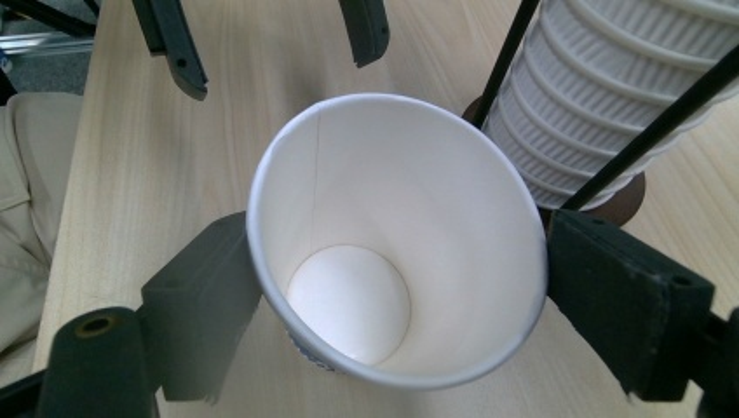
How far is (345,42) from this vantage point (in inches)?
10.30

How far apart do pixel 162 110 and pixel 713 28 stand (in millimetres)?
247

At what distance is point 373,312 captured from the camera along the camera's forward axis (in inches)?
6.28

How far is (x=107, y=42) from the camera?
24.7 cm

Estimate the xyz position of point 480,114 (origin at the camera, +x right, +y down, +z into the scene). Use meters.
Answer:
(0.058, -0.049, 0.194)

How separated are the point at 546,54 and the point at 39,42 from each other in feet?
4.889

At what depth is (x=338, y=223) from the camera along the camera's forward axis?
0.472ft

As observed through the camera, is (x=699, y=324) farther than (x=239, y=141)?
No

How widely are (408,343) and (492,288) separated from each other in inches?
2.25

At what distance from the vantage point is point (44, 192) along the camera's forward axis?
10.50 inches

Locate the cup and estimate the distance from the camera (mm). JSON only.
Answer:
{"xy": [349, 296], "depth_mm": 159}

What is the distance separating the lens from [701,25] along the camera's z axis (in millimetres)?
106

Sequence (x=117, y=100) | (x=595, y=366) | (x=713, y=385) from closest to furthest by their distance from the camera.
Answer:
(x=713, y=385) < (x=595, y=366) < (x=117, y=100)

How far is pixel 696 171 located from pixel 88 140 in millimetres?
355

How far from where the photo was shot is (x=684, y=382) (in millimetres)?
65

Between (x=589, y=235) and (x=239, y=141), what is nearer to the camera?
(x=589, y=235)

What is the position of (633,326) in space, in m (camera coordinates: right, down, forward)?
(0.047, 0.021, 0.067)

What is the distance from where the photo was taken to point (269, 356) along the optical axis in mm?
163
